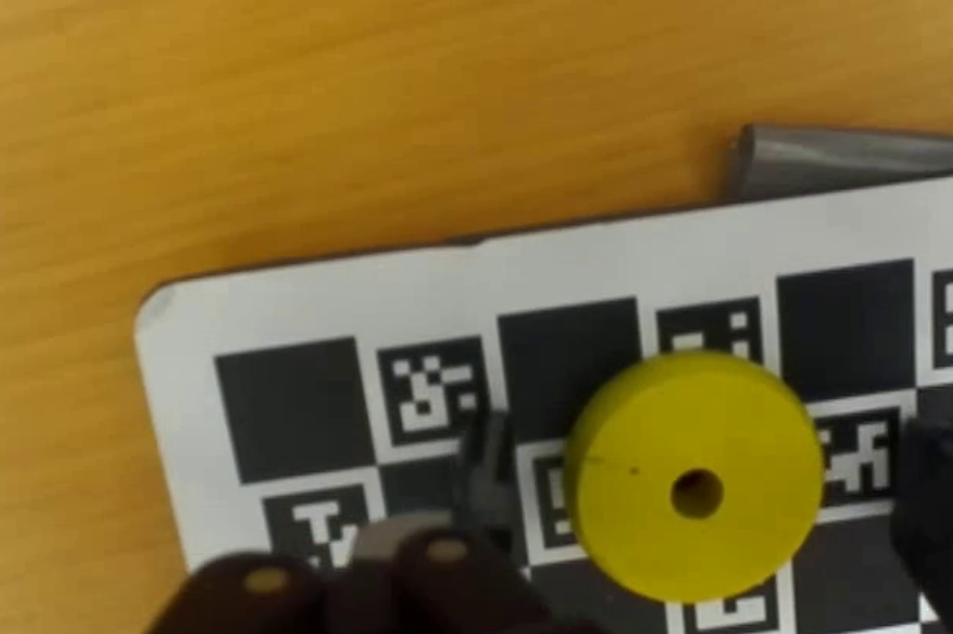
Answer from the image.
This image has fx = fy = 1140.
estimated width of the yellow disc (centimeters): 4
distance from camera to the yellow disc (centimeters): 16
